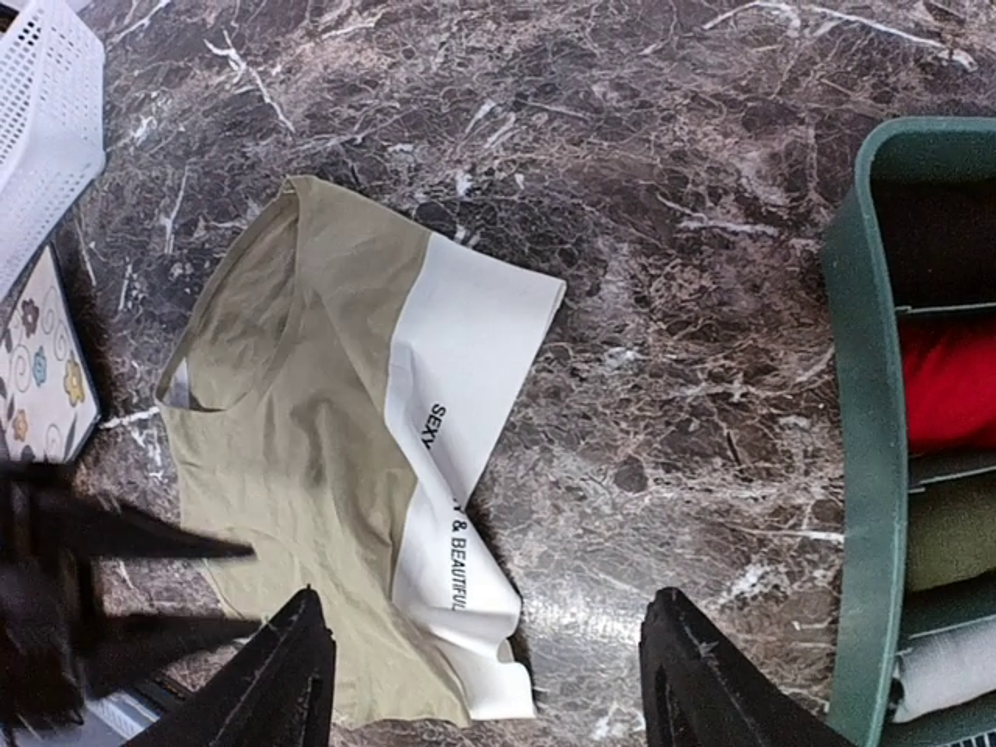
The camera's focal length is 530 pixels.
If this photo were flipped top-to-bottom, on which side of centre would the olive cloth at <347, 369> be: right or left?
left
Would tapping the green organiser at <918, 148> from the left move it closer to the middle of the image?
no
